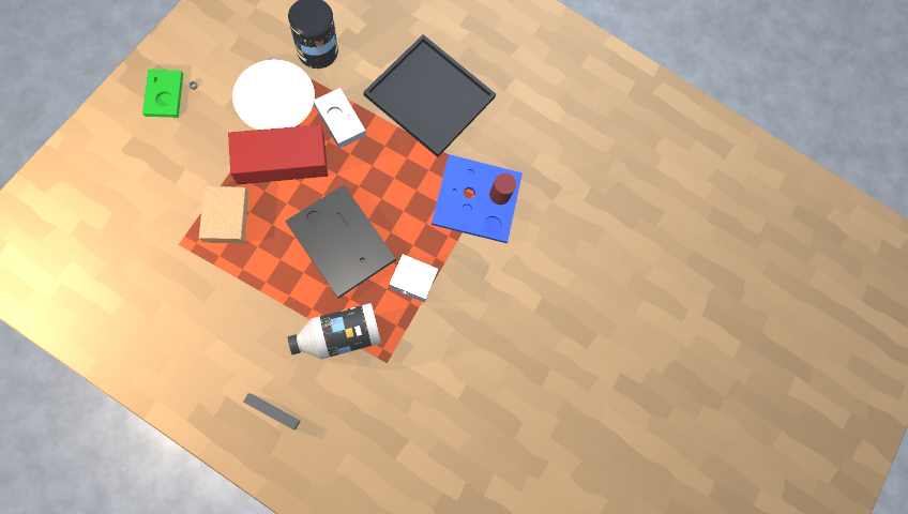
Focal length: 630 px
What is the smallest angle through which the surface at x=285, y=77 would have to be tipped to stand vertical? 89 deg
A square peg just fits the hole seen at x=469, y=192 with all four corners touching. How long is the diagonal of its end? 2.1 centimeters
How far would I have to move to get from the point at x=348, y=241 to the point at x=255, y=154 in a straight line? 20.8 centimeters
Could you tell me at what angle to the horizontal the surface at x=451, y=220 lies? 0 deg
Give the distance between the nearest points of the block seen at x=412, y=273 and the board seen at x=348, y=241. 0.8 centimeters
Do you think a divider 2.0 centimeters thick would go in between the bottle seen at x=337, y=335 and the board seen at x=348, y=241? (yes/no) yes
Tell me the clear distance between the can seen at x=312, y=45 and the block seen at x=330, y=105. 5.8 centimeters
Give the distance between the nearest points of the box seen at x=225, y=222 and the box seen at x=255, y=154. 1.4 centimeters
